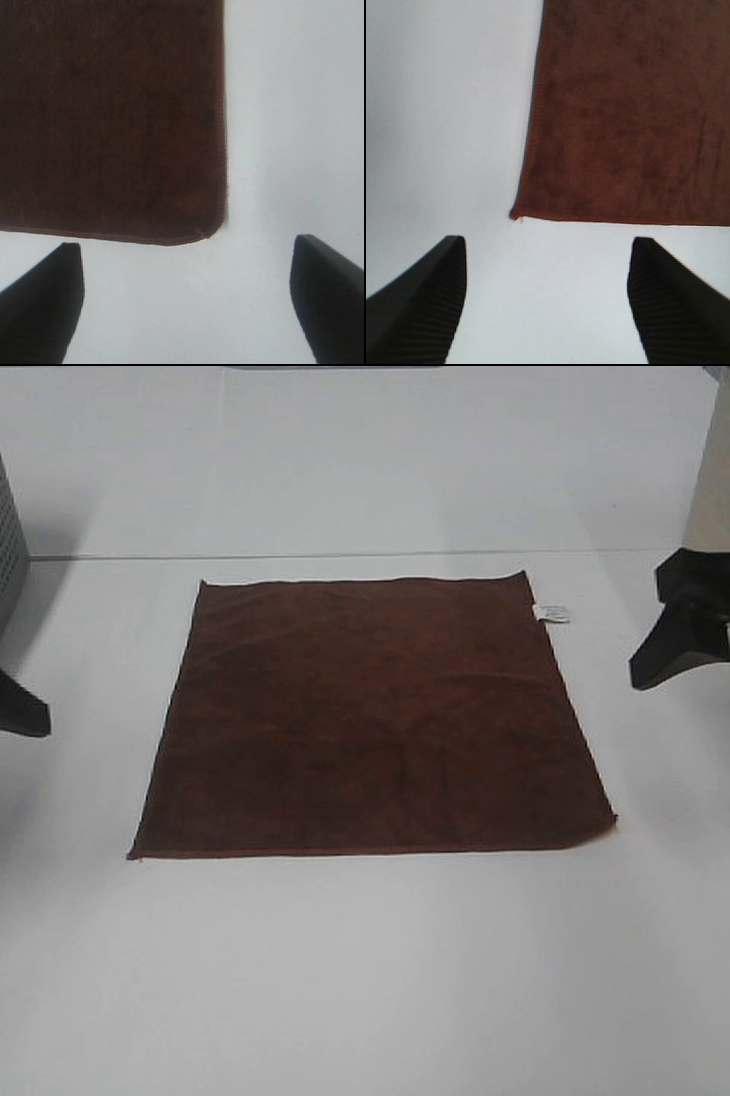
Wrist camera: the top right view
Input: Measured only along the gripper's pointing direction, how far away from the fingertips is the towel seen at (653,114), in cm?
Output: 20.8 cm
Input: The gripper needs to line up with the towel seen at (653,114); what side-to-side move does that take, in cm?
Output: right: 9.1 cm
